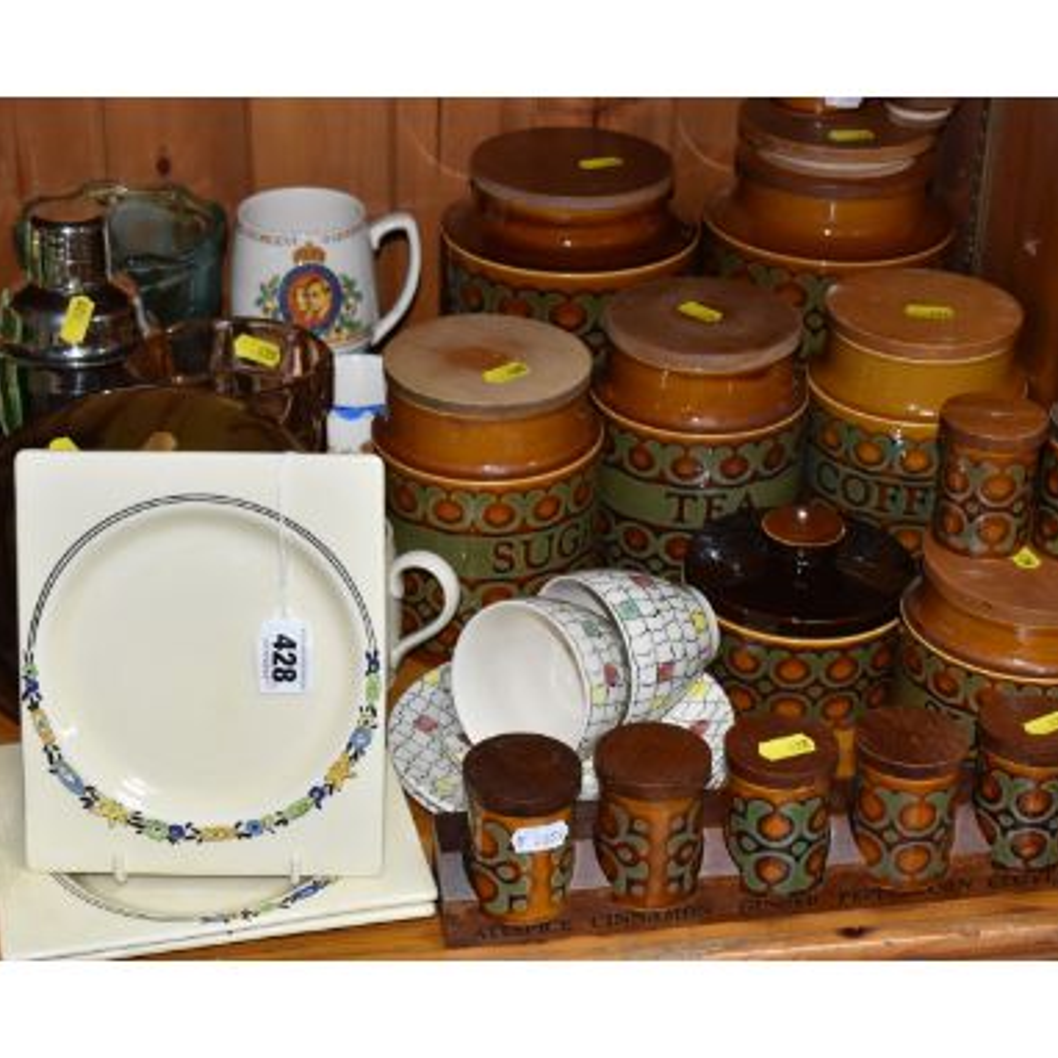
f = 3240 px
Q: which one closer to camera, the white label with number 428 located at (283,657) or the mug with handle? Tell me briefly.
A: The white label with number 428 is in front.
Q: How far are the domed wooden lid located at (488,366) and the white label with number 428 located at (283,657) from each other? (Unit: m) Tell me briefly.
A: About 0.25m.
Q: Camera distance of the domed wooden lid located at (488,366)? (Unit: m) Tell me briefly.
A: The depth is 1.70m.
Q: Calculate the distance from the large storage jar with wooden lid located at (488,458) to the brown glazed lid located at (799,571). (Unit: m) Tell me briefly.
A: Roughly 0.17m in a straight line.
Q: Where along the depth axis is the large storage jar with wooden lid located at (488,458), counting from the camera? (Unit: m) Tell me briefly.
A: Around 1.68m.
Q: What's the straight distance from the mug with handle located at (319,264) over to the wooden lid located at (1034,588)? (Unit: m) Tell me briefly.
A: roughly 0.48m
